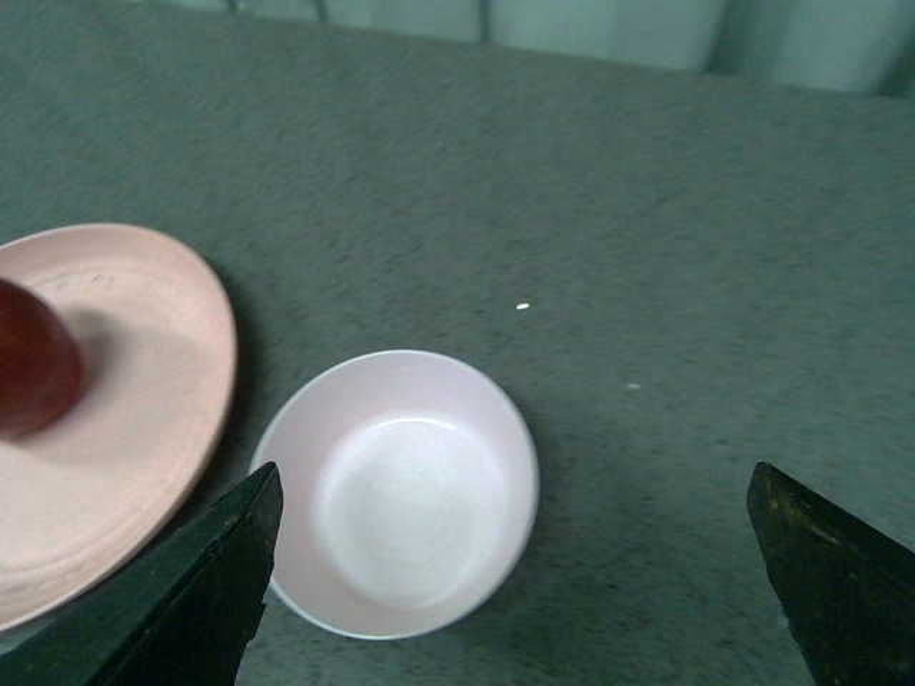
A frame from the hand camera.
Input: To aim at the bowl at pixel (403, 490), where should the TCP go, across and up or down, in inches?
Output: 1.4 in left and 4.9 in down in the gripper's own frame.
Input: Looking down the gripper's axis, how far ahead of the tips is the bowl at pixel (403, 490), in inches?
Output: 5.0 in ahead.
Input: am i left of the apple at pixel (33, 358)
Output: Nope.
Input: How close are the fingertips to the plate at pixel (127, 413), distance-wise, in inches?
Output: approx 11.1 in
Input: how much further does the gripper need to advance to be level with the apple at pixel (33, 358)
(in inches)
Output: It's 6.3 in.
